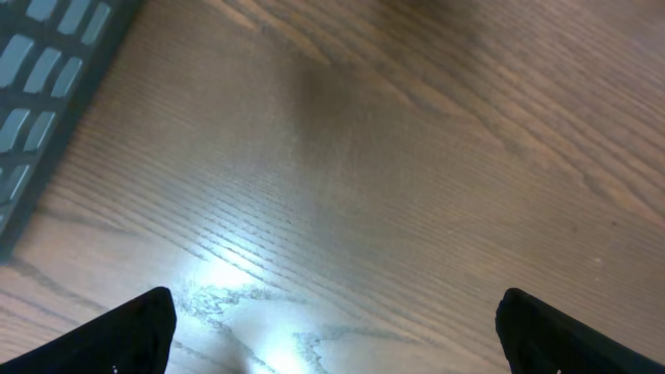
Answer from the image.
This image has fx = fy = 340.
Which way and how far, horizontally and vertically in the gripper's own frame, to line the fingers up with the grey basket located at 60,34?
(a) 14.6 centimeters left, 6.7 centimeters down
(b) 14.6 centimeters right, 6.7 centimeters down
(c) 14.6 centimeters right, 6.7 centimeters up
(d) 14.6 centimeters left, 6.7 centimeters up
(d) 14.6 centimeters left, 6.7 centimeters up
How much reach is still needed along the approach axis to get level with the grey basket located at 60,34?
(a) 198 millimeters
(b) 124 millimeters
(b) 124 millimeters
